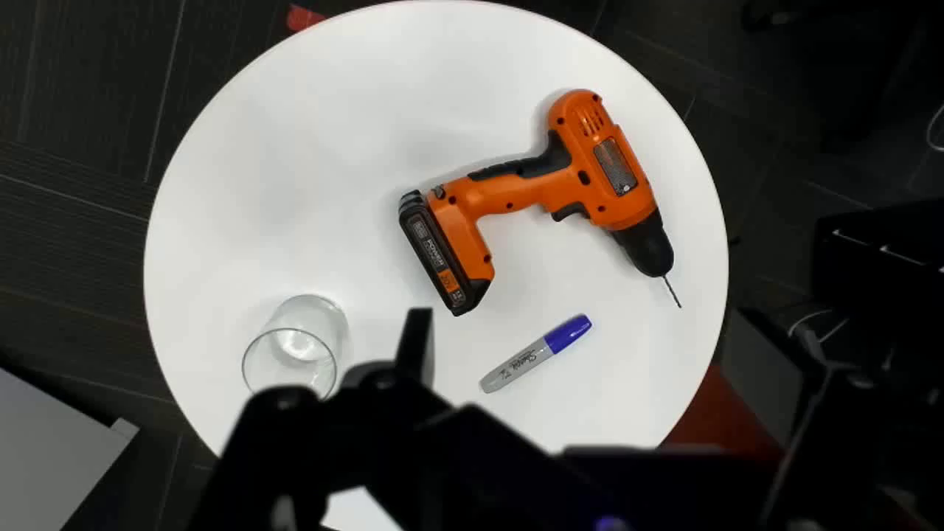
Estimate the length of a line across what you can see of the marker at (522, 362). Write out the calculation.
Actual size: about 13.5 cm
Endpoints: (483, 389), (588, 319)
Apparent size = sqrt((588 - 483)^2 + (389 - 319)^2) = 126 px
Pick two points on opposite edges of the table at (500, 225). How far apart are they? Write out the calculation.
Actual size: about 56.6 cm
Endpoints: (147, 230), (723, 222)
Apparent size = sqrt((723 - 147)^2 + (230 - 222)^2) = 576 px
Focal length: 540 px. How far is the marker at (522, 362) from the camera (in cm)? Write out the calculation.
Depth = focal length * actual size / apparent size = 540 * 13.5 / 126 = 57.9 cm
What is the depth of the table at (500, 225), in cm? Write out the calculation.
Depth = focal length * actual size / apparent size = 540 * 56.6 / 576 = 53.1 cm
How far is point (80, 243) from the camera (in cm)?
125.9
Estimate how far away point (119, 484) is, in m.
1.472
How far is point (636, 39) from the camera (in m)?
1.247
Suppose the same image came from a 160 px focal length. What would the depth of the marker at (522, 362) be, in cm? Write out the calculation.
Depth = focal length * actual size / apparent size = 160 * 13.5 / 126 = 17.1 cm
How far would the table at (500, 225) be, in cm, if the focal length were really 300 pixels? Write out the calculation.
Depth = focal length * actual size / apparent size = 300 * 56.6 / 576 = 29.5 cm
